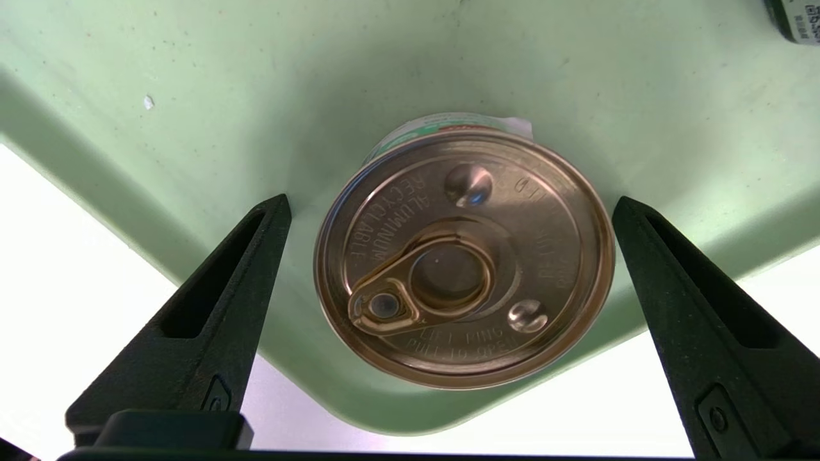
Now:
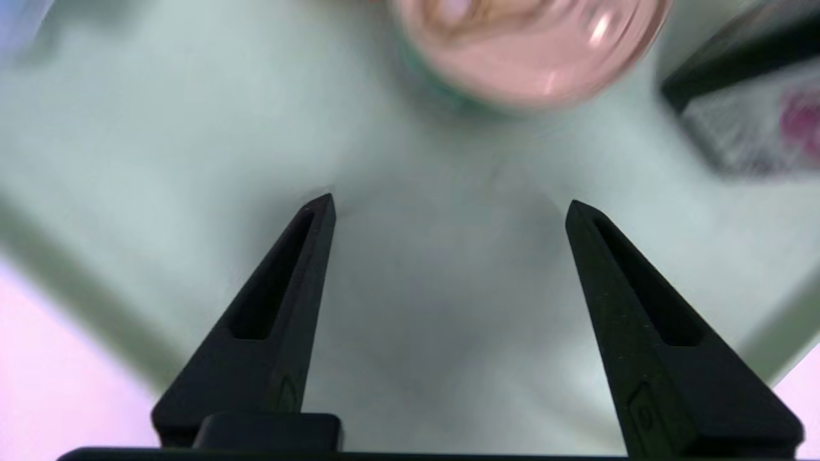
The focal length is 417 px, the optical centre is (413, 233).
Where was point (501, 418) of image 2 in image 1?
hidden
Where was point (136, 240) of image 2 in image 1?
[45, 48]
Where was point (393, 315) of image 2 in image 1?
[332, 166]
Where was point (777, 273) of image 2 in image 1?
[788, 178]
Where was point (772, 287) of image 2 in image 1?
[774, 193]
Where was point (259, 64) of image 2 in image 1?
out of view
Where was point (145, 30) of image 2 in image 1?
out of view
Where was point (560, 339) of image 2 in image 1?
hidden
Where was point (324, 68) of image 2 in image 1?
out of view
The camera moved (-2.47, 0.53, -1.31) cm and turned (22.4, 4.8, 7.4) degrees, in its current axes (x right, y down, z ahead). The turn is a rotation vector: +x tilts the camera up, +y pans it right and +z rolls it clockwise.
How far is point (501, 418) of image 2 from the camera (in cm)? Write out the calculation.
Same point in image 1: hidden, so can't triangulate
Depth by eye: about 12.8 cm
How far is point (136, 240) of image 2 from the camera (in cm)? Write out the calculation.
Same point in image 1: (45, 48)
Lens distortion: small
Without the rotation = (45, 48) rotated by (-22.4, -4.8, -7.4) degrees = (-3, 264)
Shift in x = -3 - 136 = -139 px
Pixels from centre = -3 - 413 = -416 px
Depth = (focal length * move right - pixels from centre * move ahead) / shift = (417 * (-2.47) - (-416) * (-1.31)) / (-139) = (-1029.99 - 544.96) / (-139) = -1574.95 / (-139) = 11.3 cm
